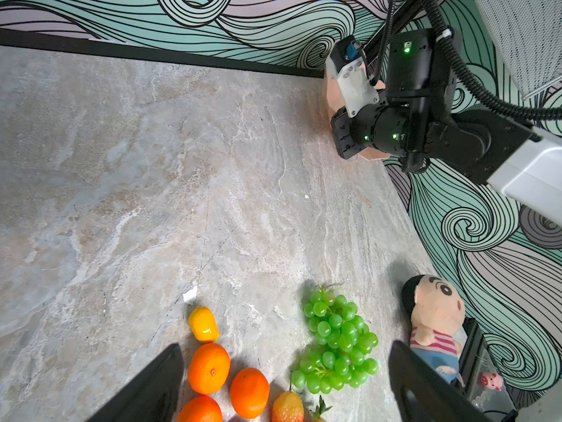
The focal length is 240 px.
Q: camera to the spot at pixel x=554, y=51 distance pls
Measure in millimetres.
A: 385 millimetres.
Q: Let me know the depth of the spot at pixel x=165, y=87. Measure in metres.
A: 0.351 metres.
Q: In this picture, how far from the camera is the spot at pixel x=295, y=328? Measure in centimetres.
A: 33.7 centimetres.
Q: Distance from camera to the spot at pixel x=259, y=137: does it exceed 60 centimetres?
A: Nope.
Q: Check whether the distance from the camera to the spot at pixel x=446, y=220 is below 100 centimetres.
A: Yep.
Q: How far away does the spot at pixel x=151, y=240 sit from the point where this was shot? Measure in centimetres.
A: 27.4 centimetres.
